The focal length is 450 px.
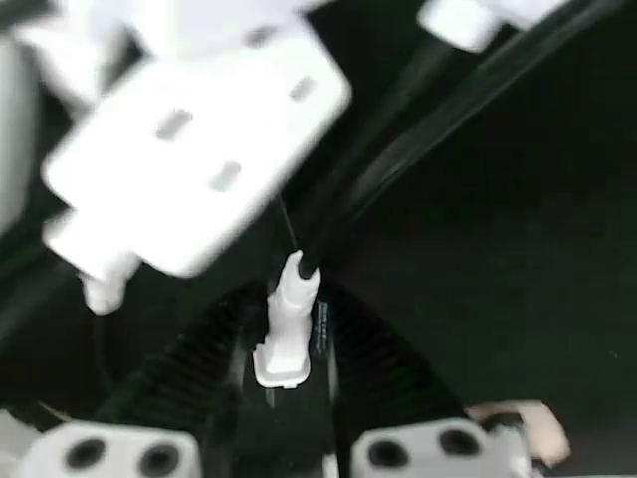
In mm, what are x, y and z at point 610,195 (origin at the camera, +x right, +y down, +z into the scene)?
(86, -11, 131)

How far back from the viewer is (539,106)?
0.110 meters

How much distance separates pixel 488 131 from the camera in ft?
0.373

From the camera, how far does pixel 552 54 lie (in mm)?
103

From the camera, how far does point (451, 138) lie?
0.377ft

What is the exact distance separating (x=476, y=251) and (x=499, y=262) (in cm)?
1.0

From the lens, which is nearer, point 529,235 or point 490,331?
point 529,235

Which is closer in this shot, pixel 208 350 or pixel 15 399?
pixel 208 350

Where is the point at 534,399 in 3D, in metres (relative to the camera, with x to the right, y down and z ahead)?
(0.100, 0.075, 0.205)

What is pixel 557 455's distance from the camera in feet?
0.802

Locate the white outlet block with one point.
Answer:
[200, 149]

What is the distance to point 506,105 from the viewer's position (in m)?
0.109

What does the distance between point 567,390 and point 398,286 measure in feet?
0.365

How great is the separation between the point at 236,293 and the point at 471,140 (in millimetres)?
73

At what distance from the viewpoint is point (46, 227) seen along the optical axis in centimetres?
12.3

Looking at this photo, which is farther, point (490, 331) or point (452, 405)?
point (490, 331)

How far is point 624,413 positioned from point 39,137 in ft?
0.861

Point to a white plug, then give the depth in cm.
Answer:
(286,340), 12.3 cm

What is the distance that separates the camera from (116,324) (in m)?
0.151
